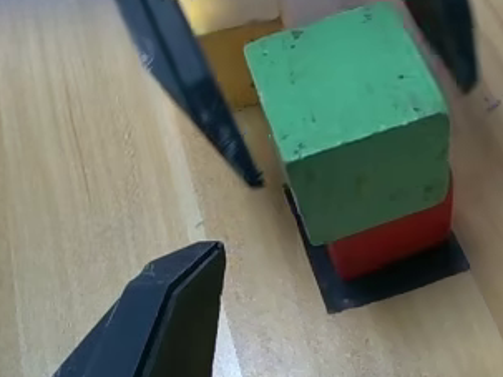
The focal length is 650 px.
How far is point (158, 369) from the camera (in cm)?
8.8
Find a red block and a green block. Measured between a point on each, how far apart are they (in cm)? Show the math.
Red block: pixel (374, 248), depth: about 19.6 cm
Green block: pixel (347, 90), depth: about 14.8 cm
Gap across the image: about 3.7 cm
Depth gap = 19.6 - 14.8 = 4.8 cm
Straight-line distance = sqrt(gap across the image^2 + depth gap^2) = sqrt(3.7^2 + 4.8^2) = 6.1 cm
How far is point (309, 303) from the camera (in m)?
0.210
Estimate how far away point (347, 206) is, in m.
0.161
